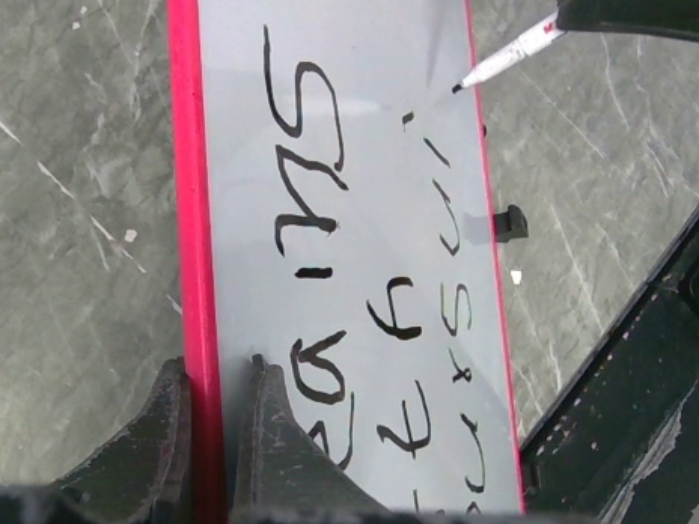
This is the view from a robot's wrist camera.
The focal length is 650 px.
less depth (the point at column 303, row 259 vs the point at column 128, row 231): the point at column 303, row 259
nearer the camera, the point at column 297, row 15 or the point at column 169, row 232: the point at column 297, row 15
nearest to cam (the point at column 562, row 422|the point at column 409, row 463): the point at column 409, row 463
